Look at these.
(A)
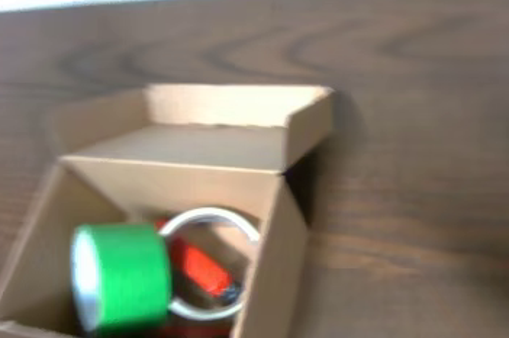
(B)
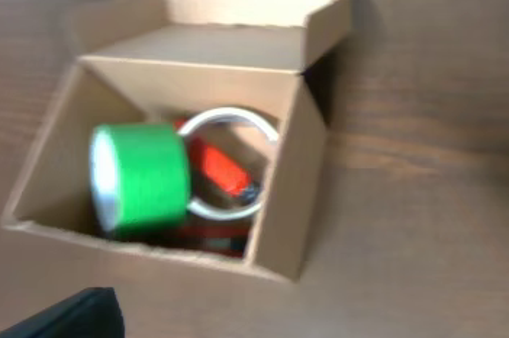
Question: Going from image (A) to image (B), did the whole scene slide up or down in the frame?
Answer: up

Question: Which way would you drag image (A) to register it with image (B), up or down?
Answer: up

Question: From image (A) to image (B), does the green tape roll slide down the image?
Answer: no

